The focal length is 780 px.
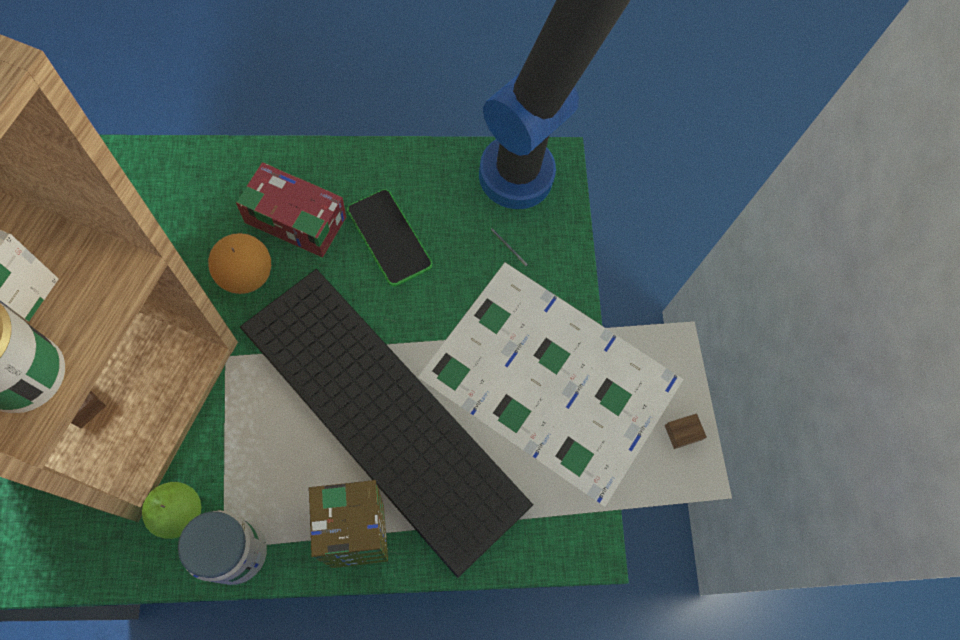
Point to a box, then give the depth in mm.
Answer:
[347, 524], 785 mm

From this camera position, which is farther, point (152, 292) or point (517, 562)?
point (517, 562)

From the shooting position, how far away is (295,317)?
1.049m

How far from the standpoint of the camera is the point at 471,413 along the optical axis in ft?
3.399

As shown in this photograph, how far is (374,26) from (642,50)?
77.0 centimetres

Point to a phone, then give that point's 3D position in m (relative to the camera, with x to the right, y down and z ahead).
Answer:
(389,237), at (-0.128, -0.117, 1.110)

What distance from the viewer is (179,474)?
98.3 centimetres

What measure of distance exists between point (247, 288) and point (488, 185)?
1.198 feet

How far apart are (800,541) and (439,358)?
2.245 ft

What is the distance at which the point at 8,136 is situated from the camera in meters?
0.626

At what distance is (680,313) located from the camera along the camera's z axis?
1.831m

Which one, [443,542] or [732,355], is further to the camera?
[732,355]

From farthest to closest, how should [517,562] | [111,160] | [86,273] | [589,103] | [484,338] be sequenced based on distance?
[589,103] → [484,338] → [517,562] → [86,273] → [111,160]

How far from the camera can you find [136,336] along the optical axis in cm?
102.4

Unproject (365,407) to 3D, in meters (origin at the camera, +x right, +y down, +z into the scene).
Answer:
(-0.149, 0.114, 1.015)

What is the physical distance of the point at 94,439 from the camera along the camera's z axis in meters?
0.974

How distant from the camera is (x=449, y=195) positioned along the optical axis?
45.29 inches

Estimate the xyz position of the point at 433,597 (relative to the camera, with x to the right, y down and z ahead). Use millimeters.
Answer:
(-100, 599, 1689)

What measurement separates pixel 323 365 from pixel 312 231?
0.593 feet
